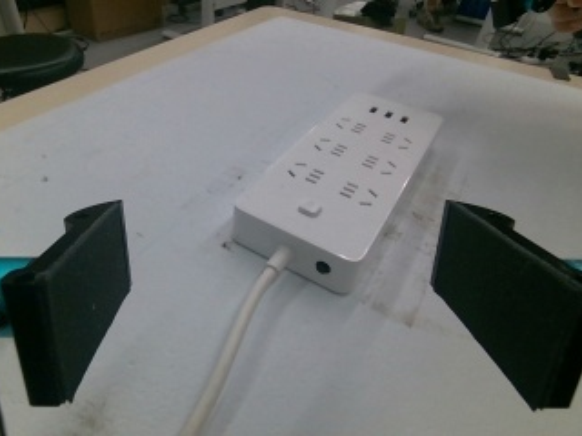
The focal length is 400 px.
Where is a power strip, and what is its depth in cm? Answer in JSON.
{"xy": [317, 208], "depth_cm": 24.4}
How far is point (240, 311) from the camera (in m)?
0.212
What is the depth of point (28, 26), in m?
2.318
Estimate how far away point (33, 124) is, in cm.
36.3
